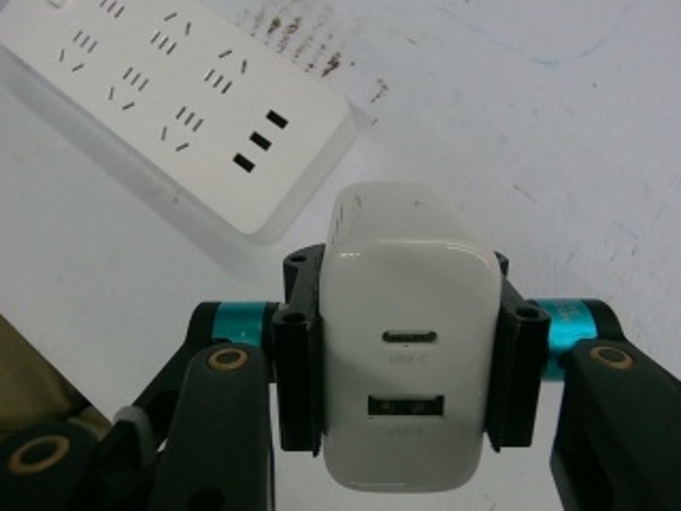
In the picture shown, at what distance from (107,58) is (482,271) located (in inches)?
10.39

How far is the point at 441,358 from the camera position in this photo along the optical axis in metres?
0.08

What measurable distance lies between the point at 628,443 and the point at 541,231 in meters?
0.20

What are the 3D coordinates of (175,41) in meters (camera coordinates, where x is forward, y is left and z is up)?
(0.253, 0.090, 0.117)

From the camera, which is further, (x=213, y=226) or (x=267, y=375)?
(x=213, y=226)

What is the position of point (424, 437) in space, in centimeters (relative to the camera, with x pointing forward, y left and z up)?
(8.5, -1.6, -3.4)

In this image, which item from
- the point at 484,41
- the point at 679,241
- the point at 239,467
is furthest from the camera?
the point at 484,41

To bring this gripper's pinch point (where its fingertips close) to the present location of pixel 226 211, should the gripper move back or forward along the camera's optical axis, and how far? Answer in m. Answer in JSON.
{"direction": "forward", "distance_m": 0.122}

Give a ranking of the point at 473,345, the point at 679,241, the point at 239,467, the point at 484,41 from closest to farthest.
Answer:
1. the point at 239,467
2. the point at 473,345
3. the point at 679,241
4. the point at 484,41

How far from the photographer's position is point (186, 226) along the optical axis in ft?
0.88

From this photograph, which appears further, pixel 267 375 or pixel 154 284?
pixel 154 284

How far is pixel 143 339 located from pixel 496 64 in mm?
250

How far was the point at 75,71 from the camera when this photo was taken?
26.0 cm

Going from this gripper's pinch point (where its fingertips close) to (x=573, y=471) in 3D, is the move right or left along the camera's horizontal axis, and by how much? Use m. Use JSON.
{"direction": "right", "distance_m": 0.026}

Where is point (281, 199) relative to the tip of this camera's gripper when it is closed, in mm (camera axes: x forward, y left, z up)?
(119, 38, 34)

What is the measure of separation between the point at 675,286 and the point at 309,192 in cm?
18.9

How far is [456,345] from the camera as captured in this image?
80 mm

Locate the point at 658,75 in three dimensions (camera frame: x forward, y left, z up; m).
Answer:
(0.238, -0.166, 0.094)

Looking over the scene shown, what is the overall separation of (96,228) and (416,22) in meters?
0.22

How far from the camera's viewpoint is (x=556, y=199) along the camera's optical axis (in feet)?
0.78

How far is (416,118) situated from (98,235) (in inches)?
7.79

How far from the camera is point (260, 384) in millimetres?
65

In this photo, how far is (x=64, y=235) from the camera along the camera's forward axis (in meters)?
0.28

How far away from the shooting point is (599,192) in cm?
23.5

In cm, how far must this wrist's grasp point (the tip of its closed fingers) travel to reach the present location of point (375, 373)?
3.4

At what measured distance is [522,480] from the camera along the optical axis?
0.22 meters

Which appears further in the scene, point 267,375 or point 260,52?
point 260,52
